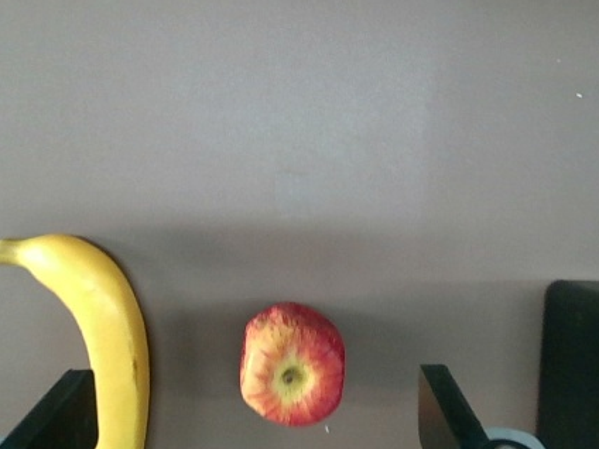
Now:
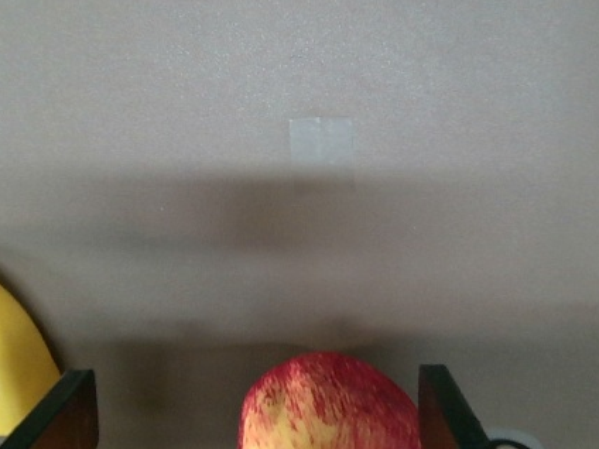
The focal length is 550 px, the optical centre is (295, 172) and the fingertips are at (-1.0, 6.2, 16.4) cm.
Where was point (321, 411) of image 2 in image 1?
[286, 322]
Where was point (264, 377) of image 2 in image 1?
[257, 313]
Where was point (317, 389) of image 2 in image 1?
[284, 314]
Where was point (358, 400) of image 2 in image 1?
[305, 320]
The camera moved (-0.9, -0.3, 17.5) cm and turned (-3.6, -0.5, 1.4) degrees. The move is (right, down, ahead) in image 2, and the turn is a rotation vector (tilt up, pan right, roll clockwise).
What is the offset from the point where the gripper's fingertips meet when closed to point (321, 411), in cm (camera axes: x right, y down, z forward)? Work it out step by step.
Same point in image 1: (286, 322)
Lens distortion: small
Corrected for the turn = (286, 322) rotated by (3.6, 0.5, -1.4) degrees = (294, 286)
Parallax in y = 286 - 411 = -125 px
Pixels from centre = 286 - 172 = 114 px
Depth = (focal length * move down - pixels from centre * move ahead) / parallax = (550 * (-0.3) - 114 * 17.5) / (-125) = (-165 - 1995) / (-125) = -2160 / (-125) = 17.3 cm
Right of the camera = (x - centre x) * depth / focal length = (321 - 295) * 17.3 / 550 = 0.8 cm
Down from the camera = (y - centre y) * depth / focal length = (411 - 172) * 17.3 / 550 = 7.5 cm
Offset = (right, down, depth) - fingertips = (0.8, 7.5, 17.3) - (-1.0, 6.2, 16.4) = (1.8, 1.3, 0.9) cm
Would closing now pinch that exact spot? maybe
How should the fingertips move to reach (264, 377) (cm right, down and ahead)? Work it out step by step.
Same point in image 1: (257, 313)
Lens distortion: small
Corrected for the turn = (257, 313) rotated by (3.6, 0.5, -1.4) degrees = (265, 277)
Parallax in y = 277 - 377 = -100 px
Pixels from centre = 277 - 172 = 105 px
Depth = (focal length * move down - pixels from centre * move ahead) / parallax = (550 * (-0.3) - 105 * 17.5) / (-100) = (-165 - 1837.5) / (-100) = -2002.5 / (-100) = 20.0 cm
Right of the camera = (x - centre x) * depth / focal length = (264 - 295) * 20.0 / 550 = -1.1 cm
Down from the camera = (y - centre y) * depth / focal length = (377 - 172) * 20.0 / 550 = 7.5 cm
Offset = (right, down, depth) - fingertips = (-1.1, 7.5, 20.0) - (-1.0, 6.2, 16.4) = (-0.1, 1.3, 3.6) cm
Would closing now pinch that exact spot? no
